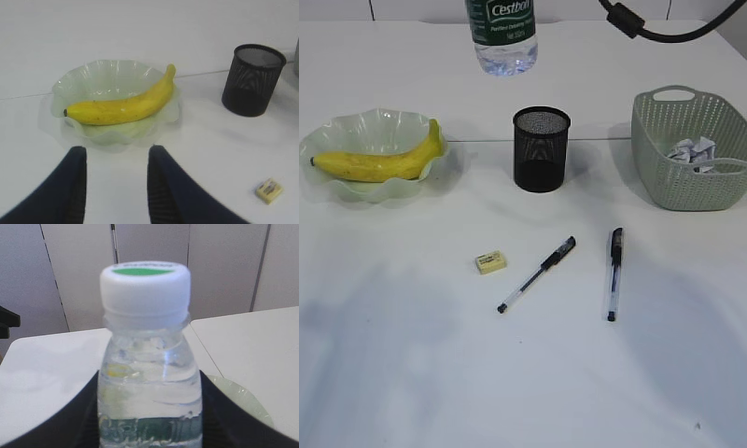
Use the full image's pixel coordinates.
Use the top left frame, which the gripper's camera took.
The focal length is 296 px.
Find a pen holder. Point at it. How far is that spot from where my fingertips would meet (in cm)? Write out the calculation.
Where the fingertips would meet: pixel (117, 167), depth ≈ 12.0 cm
Pen holder: pixel (251, 80), depth ≈ 49.6 cm
Ahead = object depth - fingertip depth = 49.6 - 12.0 = 37.6 cm
Right of the fingertips ≈ 23.0 cm
Down from the fingertips ≈ -4.6 cm
Straight-line distance = √(ahead² + right² + down²) = √(37.6² + 23.0² + (-4.6)²) = 44.3 cm
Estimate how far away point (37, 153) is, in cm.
46.6
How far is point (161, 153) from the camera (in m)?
0.111
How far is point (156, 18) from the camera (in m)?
0.869
